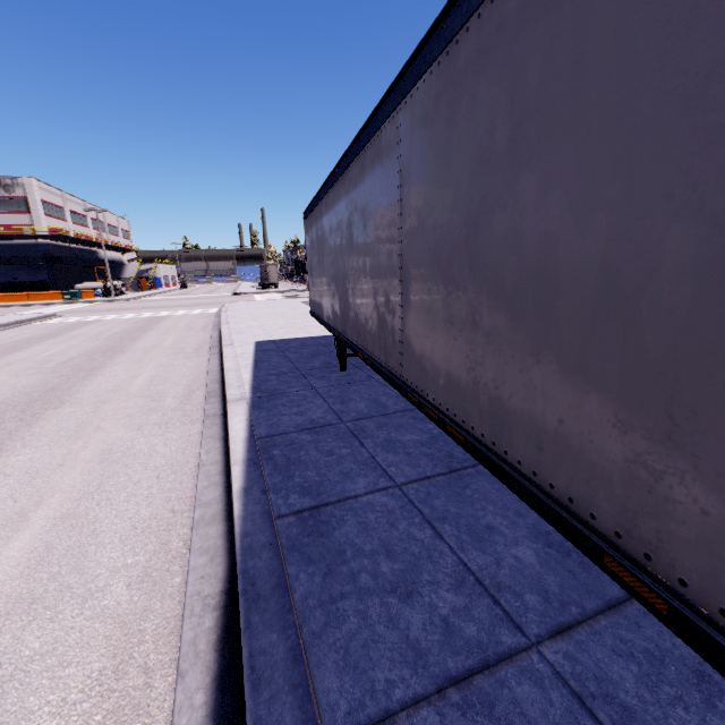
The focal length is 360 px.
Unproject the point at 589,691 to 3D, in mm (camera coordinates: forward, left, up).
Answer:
(1869, -1171, -1697)

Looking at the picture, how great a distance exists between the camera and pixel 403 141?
311 centimetres

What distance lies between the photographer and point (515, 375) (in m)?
1.99

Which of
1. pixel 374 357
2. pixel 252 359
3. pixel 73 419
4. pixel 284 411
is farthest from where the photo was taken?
pixel 252 359

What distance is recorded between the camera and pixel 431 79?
256 cm

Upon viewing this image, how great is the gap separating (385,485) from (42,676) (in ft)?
9.08

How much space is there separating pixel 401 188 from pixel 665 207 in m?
2.42

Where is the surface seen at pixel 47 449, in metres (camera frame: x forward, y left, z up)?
(5.40, 4.70, -1.29)

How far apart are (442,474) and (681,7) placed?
11.8ft

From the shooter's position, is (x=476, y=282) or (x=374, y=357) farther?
(x=374, y=357)

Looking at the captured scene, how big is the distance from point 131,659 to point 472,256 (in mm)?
3415

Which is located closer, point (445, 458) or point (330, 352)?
point (445, 458)

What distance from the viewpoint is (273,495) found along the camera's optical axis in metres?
3.62

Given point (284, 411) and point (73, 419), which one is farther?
point (73, 419)

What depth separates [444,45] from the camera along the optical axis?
91.5 inches

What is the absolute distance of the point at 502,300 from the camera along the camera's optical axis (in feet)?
6.68

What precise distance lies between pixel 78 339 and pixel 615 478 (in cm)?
1917

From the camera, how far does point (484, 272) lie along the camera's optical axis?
2176 mm

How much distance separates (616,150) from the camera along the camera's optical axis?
51.8 inches

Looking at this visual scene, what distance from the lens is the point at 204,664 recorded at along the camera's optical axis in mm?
2258

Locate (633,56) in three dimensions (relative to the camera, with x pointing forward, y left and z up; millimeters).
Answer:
(1228, -919, 1038)

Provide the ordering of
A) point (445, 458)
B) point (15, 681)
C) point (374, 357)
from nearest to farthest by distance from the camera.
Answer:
point (15, 681) < point (445, 458) < point (374, 357)

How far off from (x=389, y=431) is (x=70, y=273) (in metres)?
65.1
